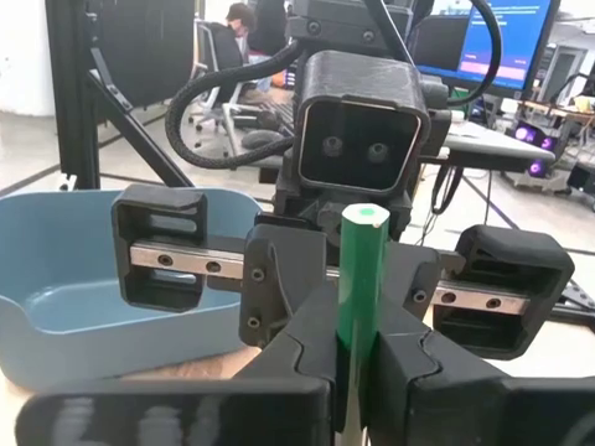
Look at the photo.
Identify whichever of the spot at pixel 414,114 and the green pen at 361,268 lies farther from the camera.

The spot at pixel 414,114 lies farther out.

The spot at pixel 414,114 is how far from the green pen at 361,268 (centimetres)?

It comes to 9.5 cm.

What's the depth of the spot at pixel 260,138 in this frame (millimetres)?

It's roughly 909 mm from the lens.

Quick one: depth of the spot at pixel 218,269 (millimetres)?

Roughly 172 mm.

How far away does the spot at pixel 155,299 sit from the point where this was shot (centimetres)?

Its depth is about 18.4 cm.

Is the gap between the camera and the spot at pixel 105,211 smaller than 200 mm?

no

